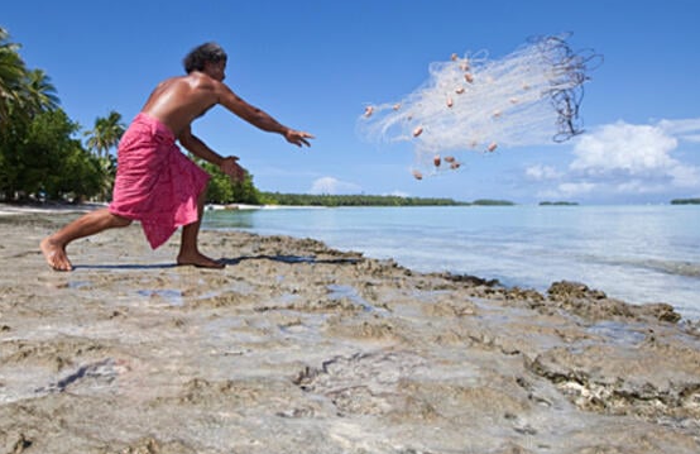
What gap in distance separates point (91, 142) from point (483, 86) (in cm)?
7430

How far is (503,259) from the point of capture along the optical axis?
925 centimetres

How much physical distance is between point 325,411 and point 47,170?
4523 centimetres

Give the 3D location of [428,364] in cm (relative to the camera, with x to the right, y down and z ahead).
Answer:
(34, 60, 246)

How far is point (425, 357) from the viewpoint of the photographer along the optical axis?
2578 millimetres

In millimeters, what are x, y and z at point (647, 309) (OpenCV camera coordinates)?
(2323, 637, 4590)

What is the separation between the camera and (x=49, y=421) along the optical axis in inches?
60.1

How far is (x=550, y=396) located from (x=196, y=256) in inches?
164

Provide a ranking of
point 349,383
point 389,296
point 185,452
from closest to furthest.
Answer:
point 185,452 < point 349,383 < point 389,296

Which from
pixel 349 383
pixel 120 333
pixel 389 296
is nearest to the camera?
pixel 349 383

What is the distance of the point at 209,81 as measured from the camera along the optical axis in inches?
191

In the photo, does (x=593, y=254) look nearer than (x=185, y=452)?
No

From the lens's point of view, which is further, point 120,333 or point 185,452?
point 120,333

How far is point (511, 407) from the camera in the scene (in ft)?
6.52

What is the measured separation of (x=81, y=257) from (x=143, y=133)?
8.01 ft

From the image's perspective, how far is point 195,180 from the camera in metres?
5.11

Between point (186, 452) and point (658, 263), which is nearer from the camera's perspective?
point (186, 452)

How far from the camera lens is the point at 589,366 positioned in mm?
2624

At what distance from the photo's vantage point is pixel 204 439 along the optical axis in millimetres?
1508

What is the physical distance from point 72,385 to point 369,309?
224 cm

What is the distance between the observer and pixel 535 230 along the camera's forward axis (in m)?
18.5

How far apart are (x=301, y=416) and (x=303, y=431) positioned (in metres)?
0.12

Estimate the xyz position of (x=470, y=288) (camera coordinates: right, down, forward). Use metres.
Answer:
(1.11, 0.57, 5.28)
